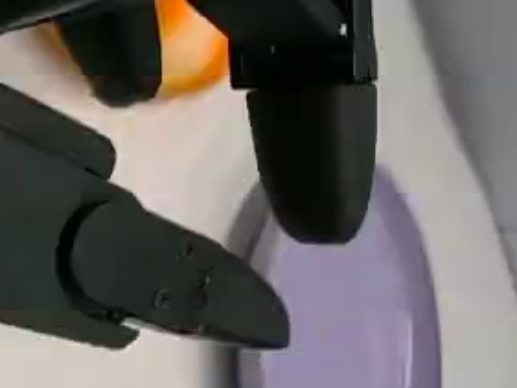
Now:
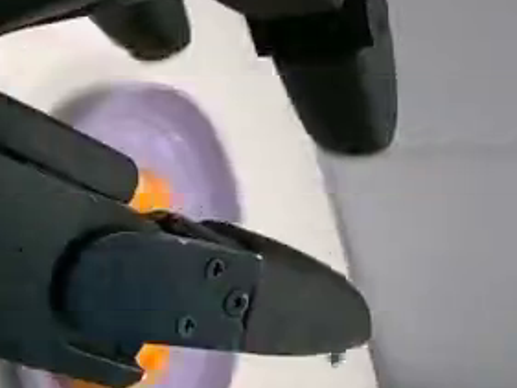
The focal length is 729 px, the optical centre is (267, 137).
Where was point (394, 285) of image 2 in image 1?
out of view
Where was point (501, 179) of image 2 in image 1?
out of view
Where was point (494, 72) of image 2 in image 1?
out of view
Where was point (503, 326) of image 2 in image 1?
out of view
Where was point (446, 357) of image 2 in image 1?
out of view
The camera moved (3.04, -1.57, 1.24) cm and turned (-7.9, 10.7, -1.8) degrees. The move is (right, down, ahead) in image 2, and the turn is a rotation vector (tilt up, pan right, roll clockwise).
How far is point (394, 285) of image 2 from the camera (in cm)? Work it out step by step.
Match in image 1: out of view, so can't triangulate
Estimated depth ≈ 72.1 cm
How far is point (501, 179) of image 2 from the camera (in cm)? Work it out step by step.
Match in image 1: out of view, so can't triangulate
Estimated depth ≈ 60.2 cm
